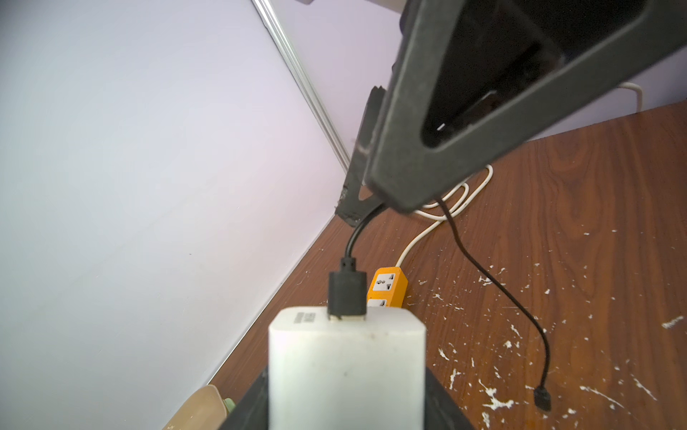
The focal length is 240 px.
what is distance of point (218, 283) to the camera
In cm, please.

55.0

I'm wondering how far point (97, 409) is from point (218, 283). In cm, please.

26.0

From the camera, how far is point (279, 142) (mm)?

673

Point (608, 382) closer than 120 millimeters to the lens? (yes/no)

no

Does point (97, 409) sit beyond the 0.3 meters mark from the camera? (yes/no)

yes

